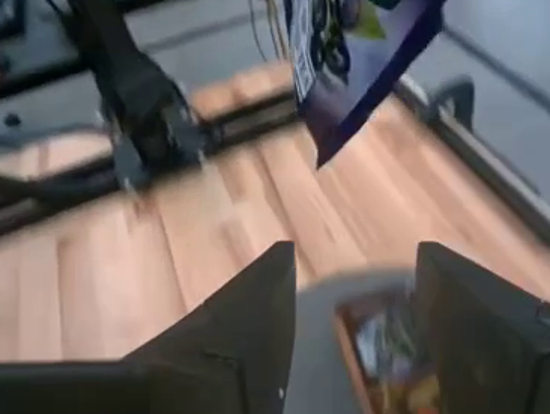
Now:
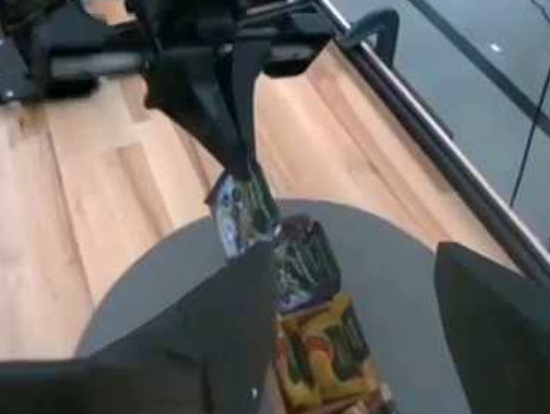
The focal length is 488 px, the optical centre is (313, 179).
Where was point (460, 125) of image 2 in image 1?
[545, 180]
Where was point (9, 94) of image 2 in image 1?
[126, 182]
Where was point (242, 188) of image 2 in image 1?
moved
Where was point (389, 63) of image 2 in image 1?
[469, 127]
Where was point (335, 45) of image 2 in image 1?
[415, 119]
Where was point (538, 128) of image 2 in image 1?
out of view
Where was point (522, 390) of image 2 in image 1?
on the gripper
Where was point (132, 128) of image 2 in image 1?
[233, 209]
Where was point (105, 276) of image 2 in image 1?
hidden
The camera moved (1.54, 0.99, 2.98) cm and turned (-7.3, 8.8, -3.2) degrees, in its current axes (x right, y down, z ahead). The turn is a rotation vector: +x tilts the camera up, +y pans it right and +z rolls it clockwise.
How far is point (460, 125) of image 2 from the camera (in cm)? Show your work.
In image 1: (545, 180)
Lens distortion: small
With the camera's turn undone = (545, 180) rotated by (7.3, -8.8, 3.2) degrees = (461, 129)
Parallax in y = 129 - 125 = 4 px, too small to triangulate
Depth by eye ≈ 176.1 cm
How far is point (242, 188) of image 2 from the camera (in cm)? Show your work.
In image 1: it moved, so can't triangulate
Depth by eye ≈ 27.9 cm
